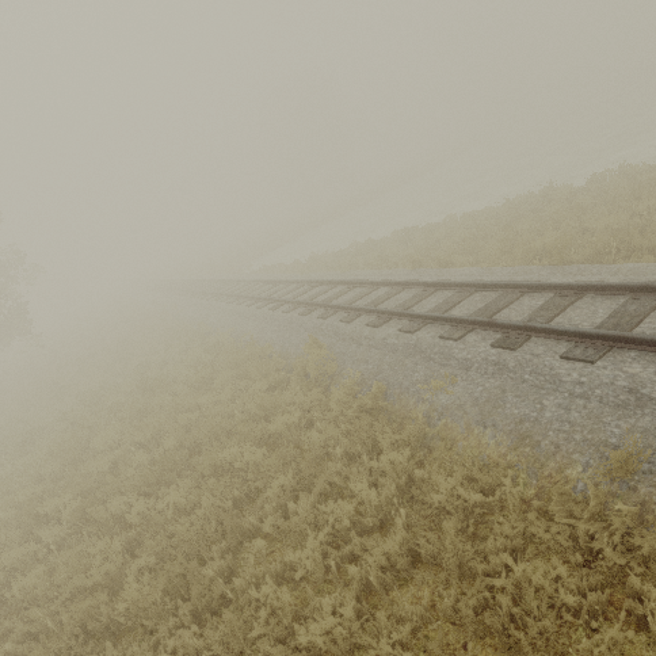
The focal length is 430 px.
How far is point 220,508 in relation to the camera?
644 cm

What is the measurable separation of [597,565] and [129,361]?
1704 cm

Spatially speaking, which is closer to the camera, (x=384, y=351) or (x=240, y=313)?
(x=384, y=351)

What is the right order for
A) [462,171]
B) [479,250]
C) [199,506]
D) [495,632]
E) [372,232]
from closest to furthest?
[495,632]
[199,506]
[479,250]
[372,232]
[462,171]

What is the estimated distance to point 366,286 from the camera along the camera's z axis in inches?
522

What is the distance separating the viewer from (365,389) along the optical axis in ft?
26.6

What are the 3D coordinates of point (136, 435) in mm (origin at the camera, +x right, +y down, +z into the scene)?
(-4450, 2532, 10004)

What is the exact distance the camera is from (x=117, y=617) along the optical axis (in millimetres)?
5244

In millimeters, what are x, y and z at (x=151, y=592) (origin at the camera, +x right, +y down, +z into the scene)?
(-2127, 3196, 5029)

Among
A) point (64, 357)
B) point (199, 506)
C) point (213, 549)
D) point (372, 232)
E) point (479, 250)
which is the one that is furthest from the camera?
point (372, 232)

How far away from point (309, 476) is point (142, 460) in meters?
4.16

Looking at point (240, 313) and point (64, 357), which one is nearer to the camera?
point (240, 313)

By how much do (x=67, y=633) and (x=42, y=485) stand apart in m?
5.84

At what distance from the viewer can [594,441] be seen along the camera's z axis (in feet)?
15.4

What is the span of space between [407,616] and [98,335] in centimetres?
2971

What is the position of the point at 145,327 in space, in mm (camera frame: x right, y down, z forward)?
(-9833, 52, 23714)

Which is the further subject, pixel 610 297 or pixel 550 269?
pixel 550 269

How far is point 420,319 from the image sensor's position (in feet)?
30.2

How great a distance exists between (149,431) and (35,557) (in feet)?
11.3

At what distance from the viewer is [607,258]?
9.98 meters

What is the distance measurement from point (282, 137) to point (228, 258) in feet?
98.6

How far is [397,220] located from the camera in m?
30.5
